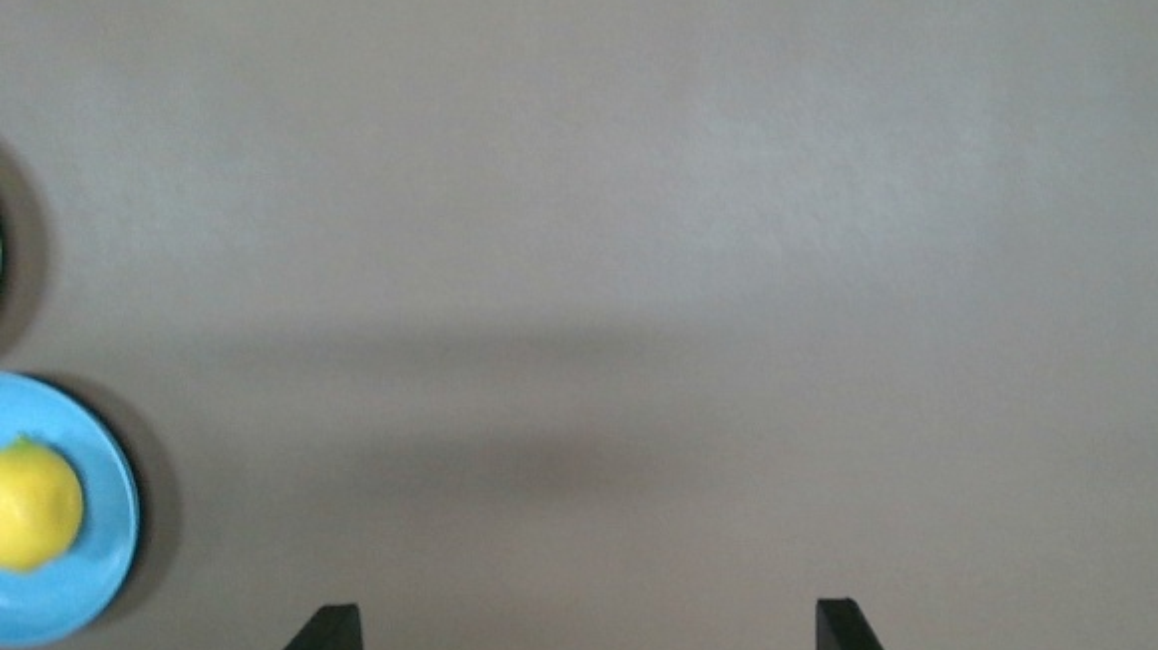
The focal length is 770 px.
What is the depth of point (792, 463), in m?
0.532
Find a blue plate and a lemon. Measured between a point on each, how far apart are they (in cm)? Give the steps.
Blue plate: pixel (50, 601), depth: about 55.6 cm
Lemon: pixel (42, 497), depth: about 51.3 cm
Gap in the image plane: about 8.9 cm
Depth gap = 55.6 - 51.3 = 4.3 cm
Total distance = sqrt(gap in the image plane^2 + depth gap^2) = sqrt(8.9^2 + 4.3^2) = 9.9 cm
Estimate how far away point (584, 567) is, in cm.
54.7
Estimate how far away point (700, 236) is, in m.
0.521
